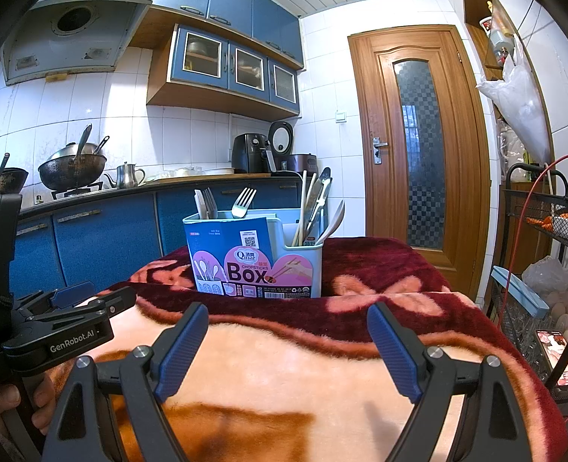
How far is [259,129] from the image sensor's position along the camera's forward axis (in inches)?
68.34

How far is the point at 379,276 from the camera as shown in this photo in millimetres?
335

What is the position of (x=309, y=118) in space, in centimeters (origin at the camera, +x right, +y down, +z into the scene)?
(19.6, -87.3, 164.2)

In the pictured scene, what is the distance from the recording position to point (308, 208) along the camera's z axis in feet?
1.04

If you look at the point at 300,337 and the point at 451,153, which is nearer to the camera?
the point at 300,337

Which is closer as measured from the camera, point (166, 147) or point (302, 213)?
point (302, 213)

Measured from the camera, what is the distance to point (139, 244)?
668 millimetres

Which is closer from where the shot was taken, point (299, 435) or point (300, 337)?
point (299, 435)

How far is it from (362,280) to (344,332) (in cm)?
14.4

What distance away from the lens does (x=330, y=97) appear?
1498 millimetres

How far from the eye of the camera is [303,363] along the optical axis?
6.65 inches

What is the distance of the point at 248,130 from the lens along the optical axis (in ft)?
5.42

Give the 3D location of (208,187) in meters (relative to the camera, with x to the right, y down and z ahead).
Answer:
(-0.299, -0.176, 0.874)

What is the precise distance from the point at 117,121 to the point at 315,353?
137.1 centimetres

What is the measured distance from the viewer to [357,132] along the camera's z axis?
1.44 metres

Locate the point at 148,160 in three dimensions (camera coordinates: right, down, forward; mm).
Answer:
(-757, -403, 1096)

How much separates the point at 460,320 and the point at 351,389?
0.499ft

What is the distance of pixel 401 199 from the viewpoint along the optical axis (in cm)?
133.8

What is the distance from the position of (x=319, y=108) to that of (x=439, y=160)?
94.6 centimetres

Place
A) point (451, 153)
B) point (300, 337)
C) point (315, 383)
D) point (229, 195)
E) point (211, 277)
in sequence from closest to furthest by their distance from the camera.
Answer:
point (315, 383) → point (300, 337) → point (211, 277) → point (229, 195) → point (451, 153)

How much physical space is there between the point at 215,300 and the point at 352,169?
4.791ft

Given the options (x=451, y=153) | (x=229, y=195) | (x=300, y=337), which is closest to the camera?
(x=300, y=337)

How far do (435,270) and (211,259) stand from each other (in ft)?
1.16
